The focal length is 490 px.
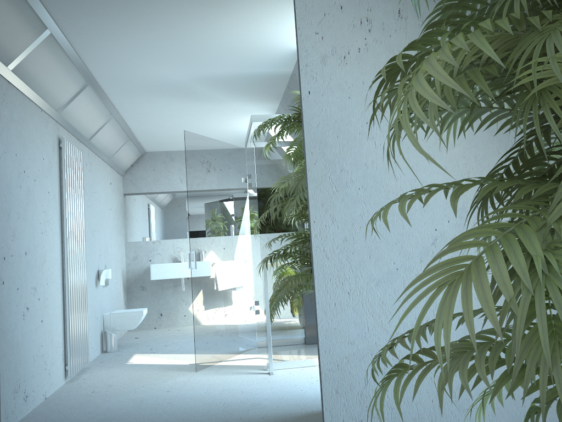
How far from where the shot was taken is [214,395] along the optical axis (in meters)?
1.72

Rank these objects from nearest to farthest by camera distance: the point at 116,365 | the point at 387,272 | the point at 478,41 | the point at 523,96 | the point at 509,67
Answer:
the point at 478,41
the point at 509,67
the point at 523,96
the point at 116,365
the point at 387,272

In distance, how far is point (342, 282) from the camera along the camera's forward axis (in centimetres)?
180

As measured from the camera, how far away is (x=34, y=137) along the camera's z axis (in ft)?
5.64

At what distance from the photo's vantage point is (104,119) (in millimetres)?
1756

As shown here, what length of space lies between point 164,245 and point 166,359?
15.7 inches

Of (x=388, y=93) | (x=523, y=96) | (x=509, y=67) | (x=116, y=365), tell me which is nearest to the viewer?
(x=509, y=67)

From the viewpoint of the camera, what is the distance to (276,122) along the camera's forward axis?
1836mm

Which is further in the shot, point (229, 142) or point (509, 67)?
point (229, 142)

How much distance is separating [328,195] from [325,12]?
715 millimetres

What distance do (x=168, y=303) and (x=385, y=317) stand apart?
2.60 feet

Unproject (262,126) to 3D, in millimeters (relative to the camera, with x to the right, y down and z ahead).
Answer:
(-71, -318, 1827)

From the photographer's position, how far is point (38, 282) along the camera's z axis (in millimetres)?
1677

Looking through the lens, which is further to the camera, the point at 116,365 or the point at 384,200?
the point at 384,200

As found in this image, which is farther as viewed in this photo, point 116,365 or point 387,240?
point 387,240

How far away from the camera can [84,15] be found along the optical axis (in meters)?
1.78

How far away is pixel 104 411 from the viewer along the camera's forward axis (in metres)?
1.67

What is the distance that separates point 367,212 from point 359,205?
0.04 m

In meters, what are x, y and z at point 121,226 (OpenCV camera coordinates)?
(-0.57, 0.06, 1.73)

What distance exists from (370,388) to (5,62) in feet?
5.76

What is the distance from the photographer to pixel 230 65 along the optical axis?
6.02 ft

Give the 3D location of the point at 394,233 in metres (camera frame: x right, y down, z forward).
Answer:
(0.43, 0.08, 1.84)

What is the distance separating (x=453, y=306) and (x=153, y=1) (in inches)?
66.4
